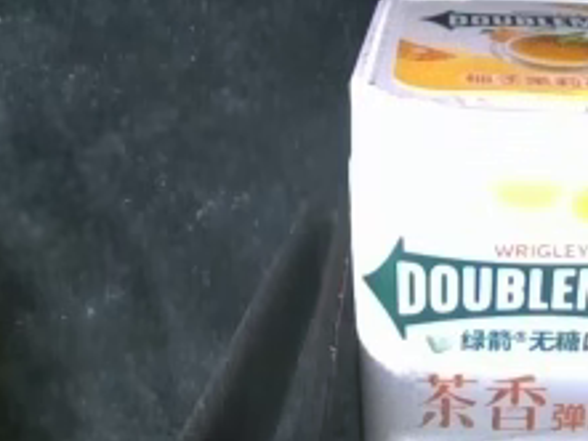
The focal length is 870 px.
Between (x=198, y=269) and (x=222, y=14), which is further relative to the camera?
(x=198, y=269)

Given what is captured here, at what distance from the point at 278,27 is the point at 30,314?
6.5 centimetres

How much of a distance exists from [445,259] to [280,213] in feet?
0.16

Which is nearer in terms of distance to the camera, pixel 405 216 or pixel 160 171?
pixel 405 216

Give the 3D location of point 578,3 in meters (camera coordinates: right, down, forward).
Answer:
(0.035, -0.027, 0.104)

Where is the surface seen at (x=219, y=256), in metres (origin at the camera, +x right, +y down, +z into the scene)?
(-0.011, 0.006, 0.136)

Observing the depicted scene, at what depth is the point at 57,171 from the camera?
13.4 cm

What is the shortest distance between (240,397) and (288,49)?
5.0 centimetres

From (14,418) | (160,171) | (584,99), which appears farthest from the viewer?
(14,418)

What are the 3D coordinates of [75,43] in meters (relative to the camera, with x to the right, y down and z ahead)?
(-0.028, -0.023, 0.124)

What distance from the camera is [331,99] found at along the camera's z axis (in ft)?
0.39

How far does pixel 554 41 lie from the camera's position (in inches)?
3.66

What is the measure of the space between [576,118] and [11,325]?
104mm

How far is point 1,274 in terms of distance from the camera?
14.5cm

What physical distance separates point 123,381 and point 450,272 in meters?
0.08

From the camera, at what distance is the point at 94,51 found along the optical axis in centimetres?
12.4

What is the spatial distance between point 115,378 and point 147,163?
4.1 cm

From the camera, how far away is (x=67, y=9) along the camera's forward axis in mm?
121

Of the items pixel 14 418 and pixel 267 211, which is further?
pixel 14 418

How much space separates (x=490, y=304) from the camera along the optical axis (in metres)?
0.09

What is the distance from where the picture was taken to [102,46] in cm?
12.3

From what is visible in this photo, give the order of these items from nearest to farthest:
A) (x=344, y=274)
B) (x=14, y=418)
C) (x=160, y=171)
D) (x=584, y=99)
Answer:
(x=584, y=99) → (x=344, y=274) → (x=160, y=171) → (x=14, y=418)

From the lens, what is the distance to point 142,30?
121 millimetres
